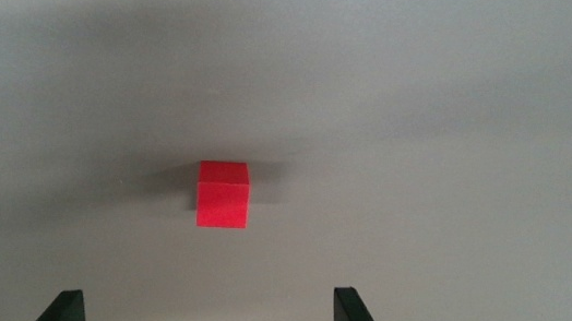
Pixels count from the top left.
depth from camera for the red cube
Measure in cm. Number only.
Answer: 28.5
What left-right shift would put the TCP in line with the red cube (cm)?
Answer: right: 0.3
How far should the fingers shift up or down, in the wrist frame, to be in line with the red cube (cm)?
Answer: up: 1.9
